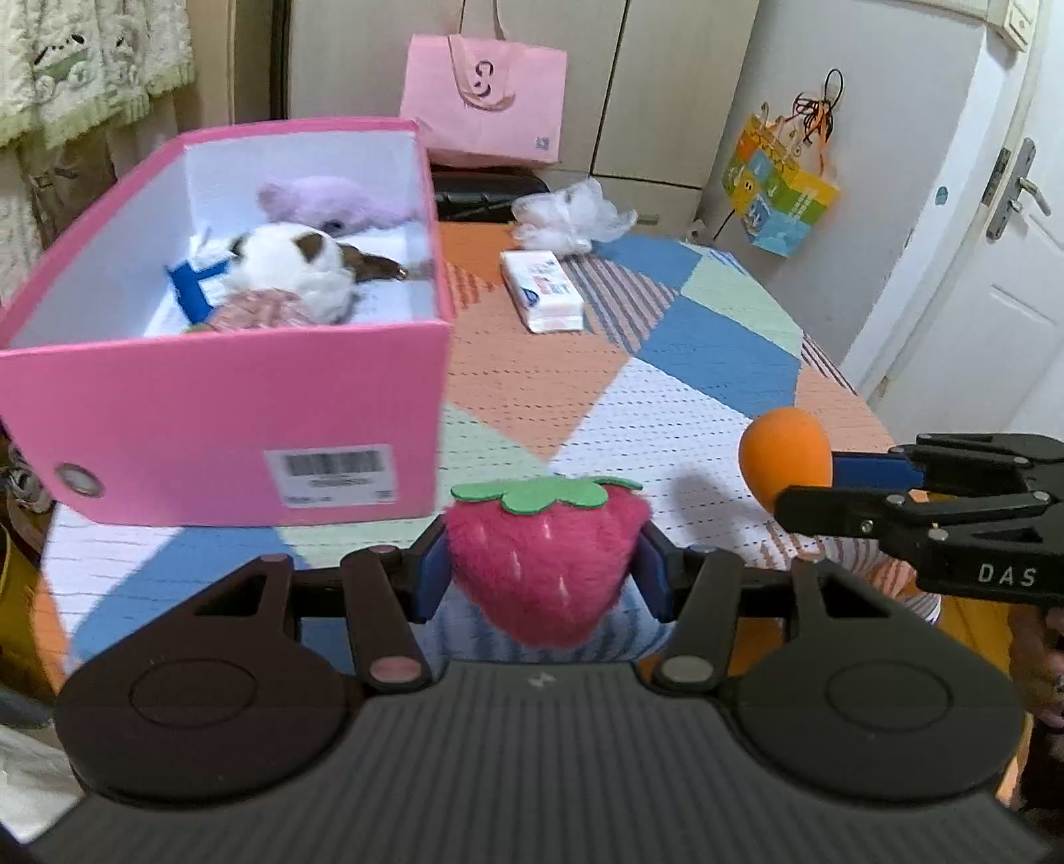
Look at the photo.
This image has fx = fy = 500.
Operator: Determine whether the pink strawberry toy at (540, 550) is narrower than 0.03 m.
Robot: No.
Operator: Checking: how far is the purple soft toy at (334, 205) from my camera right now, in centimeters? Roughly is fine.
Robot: It's about 27 cm away.
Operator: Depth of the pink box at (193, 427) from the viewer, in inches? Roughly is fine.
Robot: The pink box at (193, 427) sits about 6 in away.
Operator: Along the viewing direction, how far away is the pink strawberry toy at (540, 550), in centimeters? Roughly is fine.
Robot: 13 cm, roughly.
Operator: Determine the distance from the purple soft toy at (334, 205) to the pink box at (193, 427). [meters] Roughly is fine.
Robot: It's about 0.18 m.
